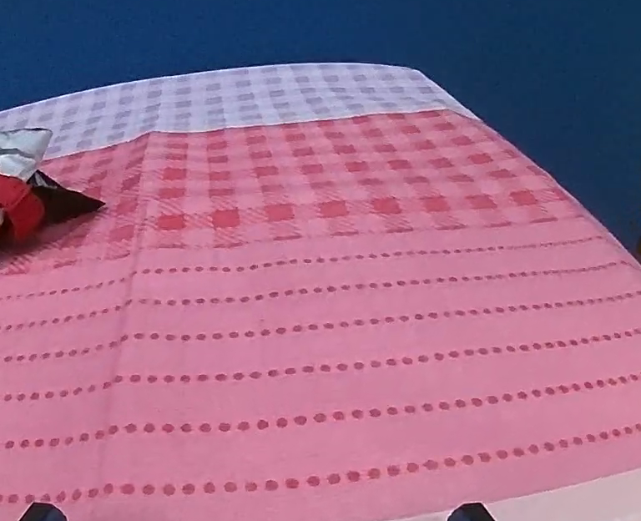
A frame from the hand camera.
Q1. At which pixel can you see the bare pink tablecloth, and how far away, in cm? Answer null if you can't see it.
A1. (345, 334), 17.3 centimetres

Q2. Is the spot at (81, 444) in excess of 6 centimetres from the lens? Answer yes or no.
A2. yes

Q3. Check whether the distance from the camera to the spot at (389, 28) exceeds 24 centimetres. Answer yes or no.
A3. yes

